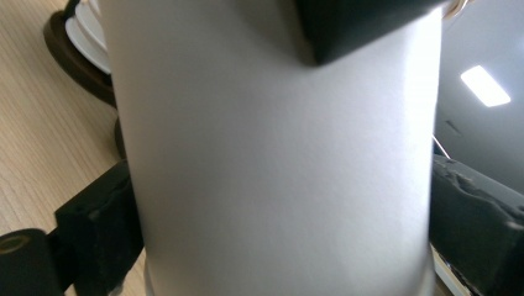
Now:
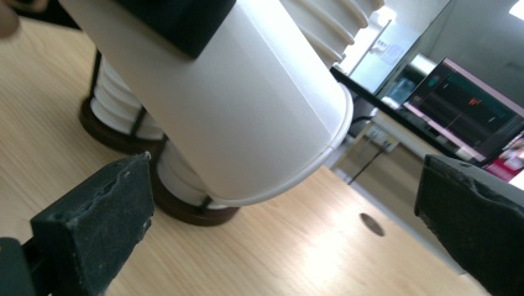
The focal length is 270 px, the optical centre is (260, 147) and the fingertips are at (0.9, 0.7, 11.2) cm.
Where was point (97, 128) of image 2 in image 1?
[64, 50]
